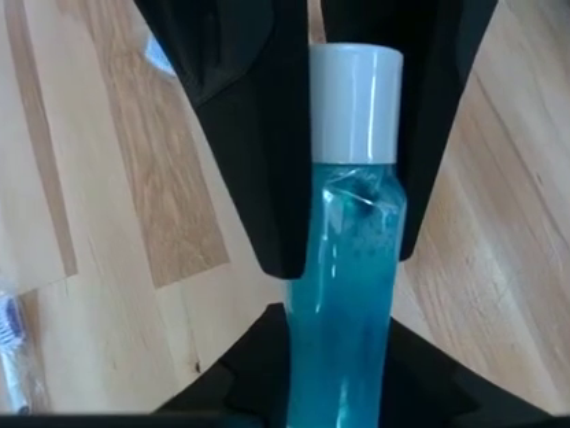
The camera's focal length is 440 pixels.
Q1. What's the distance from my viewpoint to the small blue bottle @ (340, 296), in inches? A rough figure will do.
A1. 3 in.

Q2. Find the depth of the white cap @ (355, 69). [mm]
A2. 72 mm.

